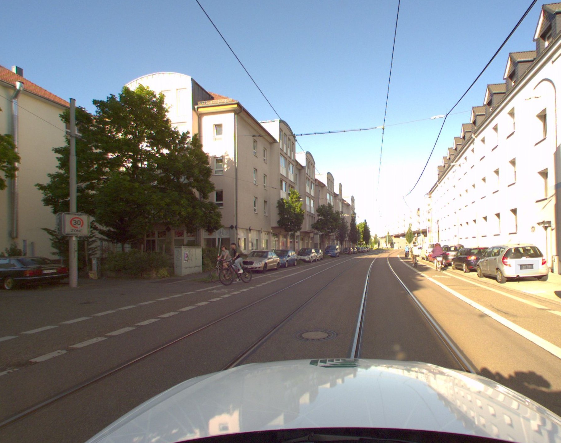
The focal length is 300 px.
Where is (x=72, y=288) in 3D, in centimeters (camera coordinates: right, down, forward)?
(-869, 291, 1440)

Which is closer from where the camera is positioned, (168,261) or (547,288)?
(547,288)

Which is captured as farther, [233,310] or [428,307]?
[233,310]

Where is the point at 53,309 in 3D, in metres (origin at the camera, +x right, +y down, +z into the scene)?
(-6.00, 2.39, 9.13)

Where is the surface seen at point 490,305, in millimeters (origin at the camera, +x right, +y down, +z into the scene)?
(5381, 2111, 6779)

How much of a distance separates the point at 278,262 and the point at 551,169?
17304 millimetres

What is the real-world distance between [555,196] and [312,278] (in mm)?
12462

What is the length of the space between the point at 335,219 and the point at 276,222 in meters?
14.6

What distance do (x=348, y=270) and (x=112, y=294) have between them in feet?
41.2

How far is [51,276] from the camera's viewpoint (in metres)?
15.1

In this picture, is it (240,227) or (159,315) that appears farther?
(240,227)

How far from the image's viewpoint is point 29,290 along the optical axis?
14.7 m

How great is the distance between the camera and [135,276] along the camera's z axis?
55.9 ft

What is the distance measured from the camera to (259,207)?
30013mm

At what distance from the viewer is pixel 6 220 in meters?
27.3

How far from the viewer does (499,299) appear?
7.53 m

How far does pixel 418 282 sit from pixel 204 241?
1907cm

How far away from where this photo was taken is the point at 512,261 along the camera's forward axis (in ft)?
34.3

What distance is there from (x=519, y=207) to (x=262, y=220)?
21538 mm

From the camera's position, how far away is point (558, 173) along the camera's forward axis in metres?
12.5

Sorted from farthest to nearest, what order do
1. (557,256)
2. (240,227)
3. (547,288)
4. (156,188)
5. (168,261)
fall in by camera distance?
(240,227)
(156,188)
(168,261)
(557,256)
(547,288)

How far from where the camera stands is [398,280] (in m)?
12.7

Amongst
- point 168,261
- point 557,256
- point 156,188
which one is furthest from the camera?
point 156,188
